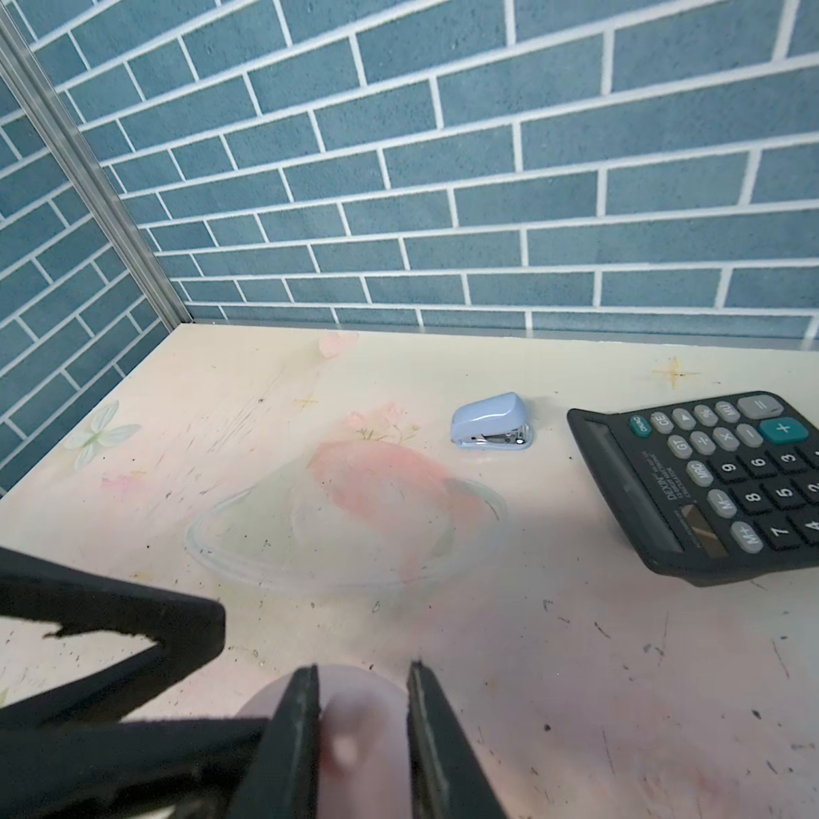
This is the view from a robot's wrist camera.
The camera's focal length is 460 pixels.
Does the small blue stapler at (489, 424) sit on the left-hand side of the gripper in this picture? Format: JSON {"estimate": false}
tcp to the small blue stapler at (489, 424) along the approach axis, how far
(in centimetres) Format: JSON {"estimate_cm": 25.9}
